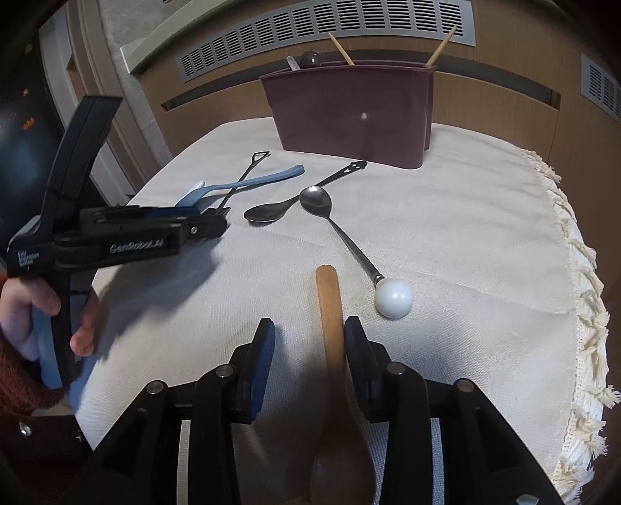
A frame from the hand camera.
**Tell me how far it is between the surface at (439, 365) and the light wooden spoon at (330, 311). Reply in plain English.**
Between the surface at (439, 365) and the light wooden spoon at (330, 311), the distance is 2.6 inches.

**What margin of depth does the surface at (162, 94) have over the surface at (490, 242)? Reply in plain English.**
The offset in depth of the surface at (162, 94) relative to the surface at (490, 242) is 11.6 inches.

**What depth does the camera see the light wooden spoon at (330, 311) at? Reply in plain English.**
The camera is separated from the light wooden spoon at (330, 311) by 5.0 inches.

